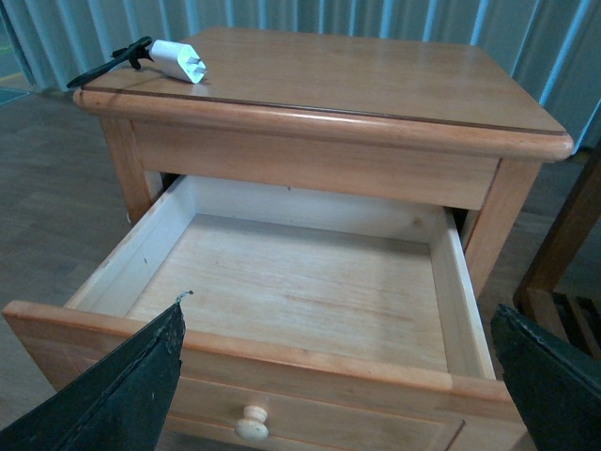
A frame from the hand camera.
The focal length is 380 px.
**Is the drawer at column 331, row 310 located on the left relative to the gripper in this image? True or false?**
false

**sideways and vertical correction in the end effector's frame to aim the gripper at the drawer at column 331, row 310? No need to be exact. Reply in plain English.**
Aligning the claw with the drawer at column 331, row 310 in the tool frame takes 0.02 m to the right and 0.21 m down.

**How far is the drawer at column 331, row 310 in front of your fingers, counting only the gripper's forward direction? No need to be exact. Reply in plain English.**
Depth-wise, along the approach, the drawer at column 331, row 310 lies in front of the fingers by 0.24 m.

